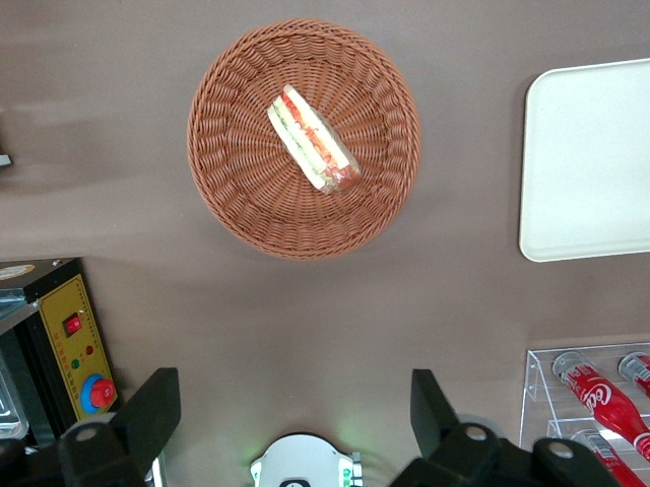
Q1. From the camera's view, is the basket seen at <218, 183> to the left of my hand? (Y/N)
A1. Y

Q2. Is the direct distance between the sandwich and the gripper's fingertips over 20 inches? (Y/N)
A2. N

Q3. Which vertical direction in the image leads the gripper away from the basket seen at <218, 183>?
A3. down

